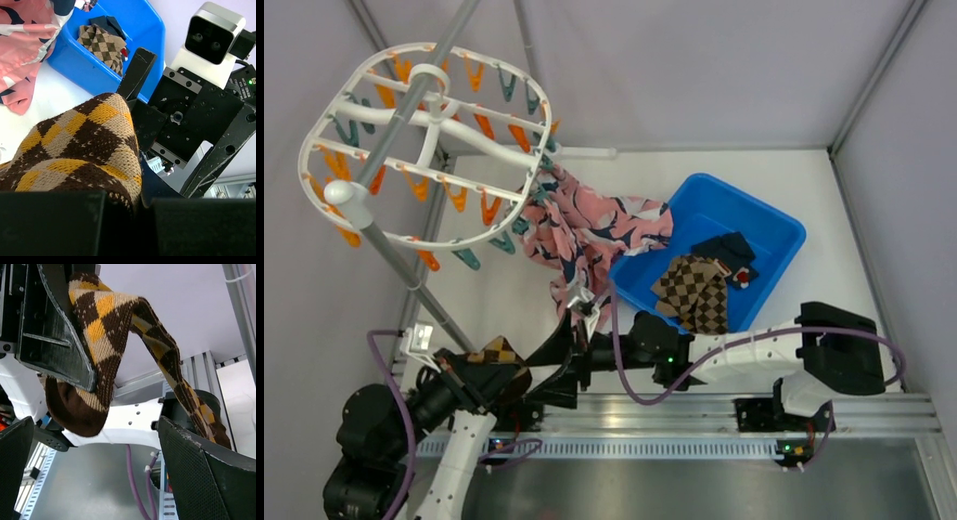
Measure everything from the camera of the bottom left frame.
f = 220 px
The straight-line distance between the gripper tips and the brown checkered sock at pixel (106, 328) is 62 mm.
